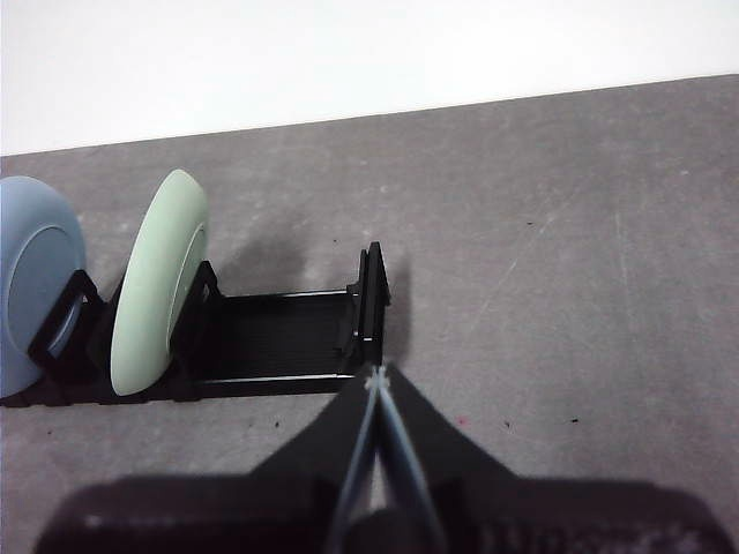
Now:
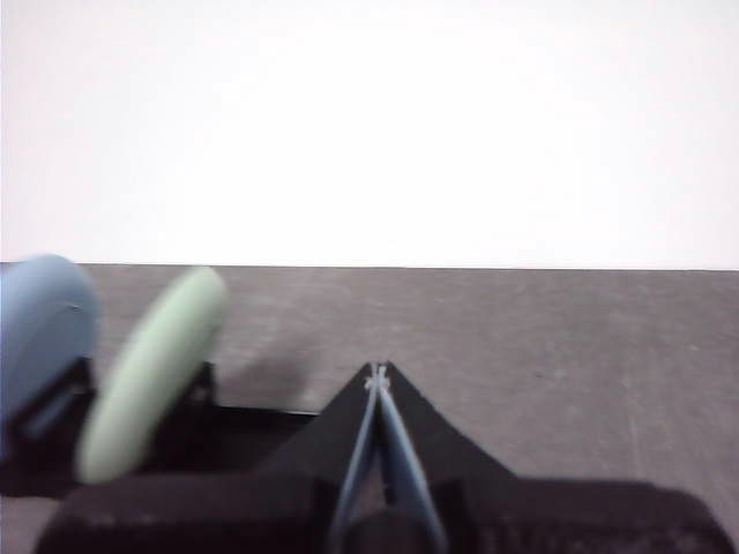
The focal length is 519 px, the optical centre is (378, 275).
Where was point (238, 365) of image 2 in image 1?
[234, 249]
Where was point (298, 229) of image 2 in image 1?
[263, 85]
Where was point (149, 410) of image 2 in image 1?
[161, 327]
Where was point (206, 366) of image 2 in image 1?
[204, 264]
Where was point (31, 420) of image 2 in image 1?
[48, 341]
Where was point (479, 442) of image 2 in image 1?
[477, 299]
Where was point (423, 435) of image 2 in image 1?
on the gripper
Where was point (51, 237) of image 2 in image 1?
[0, 128]
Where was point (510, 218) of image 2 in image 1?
[494, 44]
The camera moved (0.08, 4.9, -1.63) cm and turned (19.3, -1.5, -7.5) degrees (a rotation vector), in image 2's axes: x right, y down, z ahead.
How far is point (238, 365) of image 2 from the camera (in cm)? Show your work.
Match in image 1: (234, 249)
Lens distortion: small
Without the rotation = (234, 249) rotated by (-19.3, 1.5, 7.5) degrees = (237, 408)
Shift in y = 408 - 365 = 43 px
Pixels from centre = 408 - 275 = 133 px
Depth = (focal length · move down - pixels from centre · move ahead) / shift = (519 · 4.9 - 133 · (-1.63)) / 43 = (2543.1 - (-216.79)) / 43 = 2759.89 / 43 = 64.2 cm
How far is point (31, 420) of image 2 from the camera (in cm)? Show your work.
Match in image 1: (48, 341)
Lens distortion: small
Without the rotation = (48, 341) rotated by (-19.3, 1.5, 7.5) degrees = (20, 482)
Shift in y = 482 - 420 = 62 px
Pixels from centre = 482 - 275 = 207 px
Depth = (focal length · move down - pixels from centre · move ahead) / shift = (519 · 4.9 - 207 · (-1.63)) / 62 = (2543.1 - (-337.41)) / 62 = 2880.51 / 62 = 46.5 cm
